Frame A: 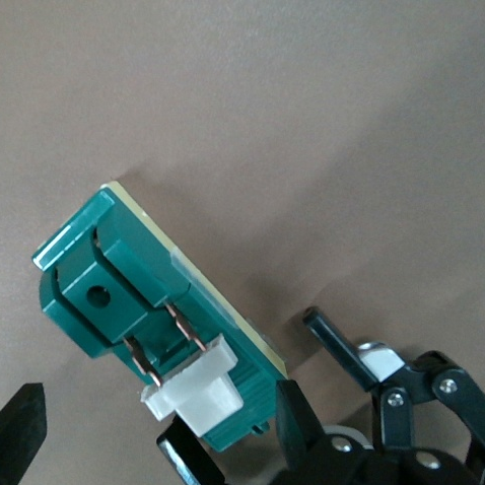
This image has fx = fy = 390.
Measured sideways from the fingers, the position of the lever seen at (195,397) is 1.4 cm right.
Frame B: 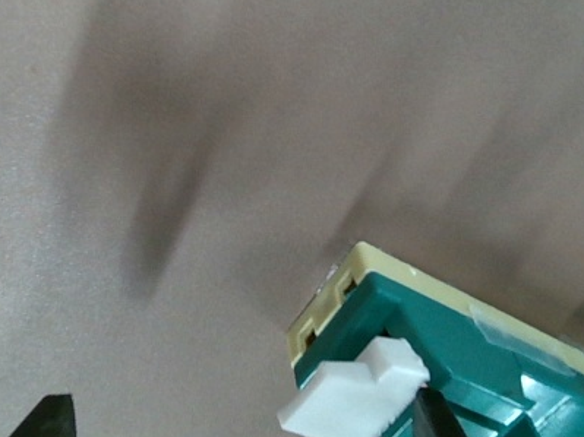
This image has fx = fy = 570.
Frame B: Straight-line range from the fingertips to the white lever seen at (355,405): 3.6 cm.
